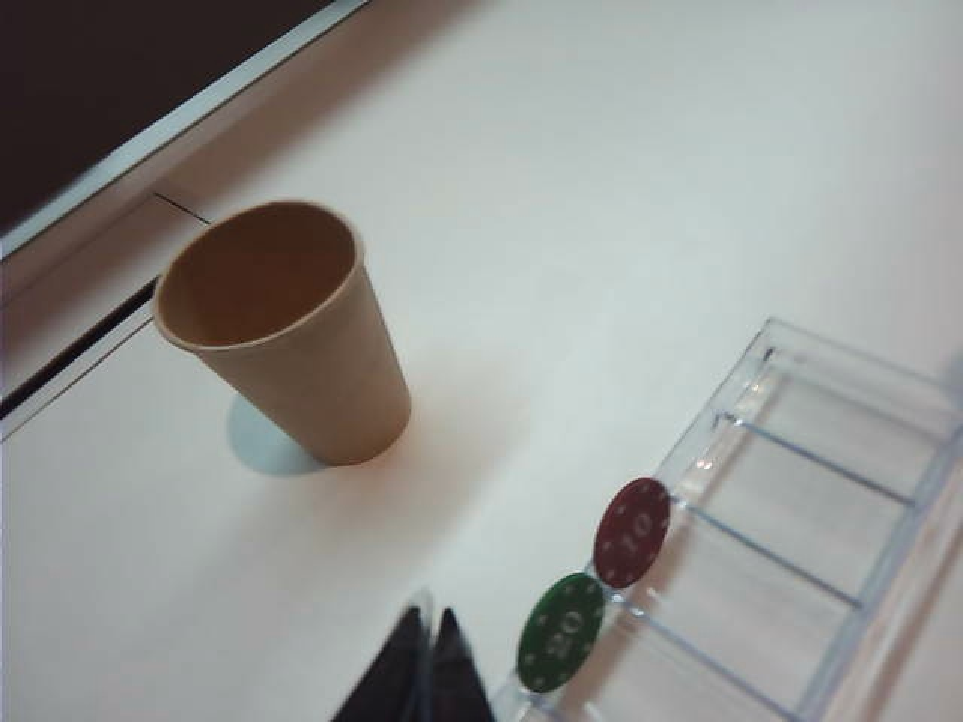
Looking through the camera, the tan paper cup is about 0.219 m away.
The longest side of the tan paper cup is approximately 0.106 m.
